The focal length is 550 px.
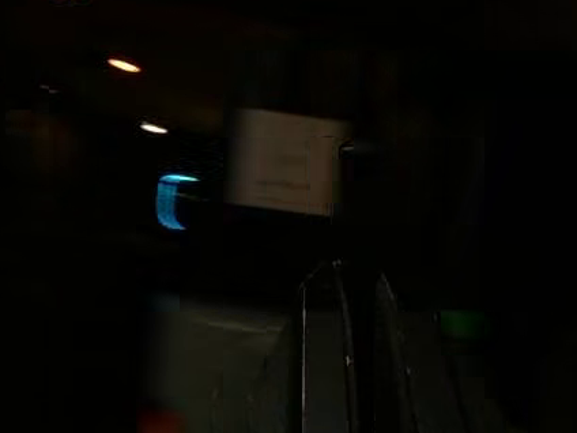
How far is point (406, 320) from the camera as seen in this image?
0.290 ft

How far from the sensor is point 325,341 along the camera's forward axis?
0.268 ft

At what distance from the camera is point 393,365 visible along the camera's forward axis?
0.272 feet

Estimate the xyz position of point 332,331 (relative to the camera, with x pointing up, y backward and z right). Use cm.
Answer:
(-1.7, -8.3, 0.7)

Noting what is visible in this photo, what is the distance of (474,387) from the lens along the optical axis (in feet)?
0.258

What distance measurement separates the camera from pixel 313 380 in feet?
0.248

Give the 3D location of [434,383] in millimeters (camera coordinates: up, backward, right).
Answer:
(-23, -78, 21)

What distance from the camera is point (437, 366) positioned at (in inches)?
3.16

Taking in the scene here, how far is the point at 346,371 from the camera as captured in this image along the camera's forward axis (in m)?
0.077

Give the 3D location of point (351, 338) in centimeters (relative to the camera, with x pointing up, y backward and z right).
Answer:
(-1.8, -8.4, 1.0)

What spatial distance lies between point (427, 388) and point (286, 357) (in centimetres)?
2.0

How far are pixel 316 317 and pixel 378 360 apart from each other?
0.013m

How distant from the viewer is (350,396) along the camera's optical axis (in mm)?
73

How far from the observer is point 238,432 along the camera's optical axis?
0.074 meters
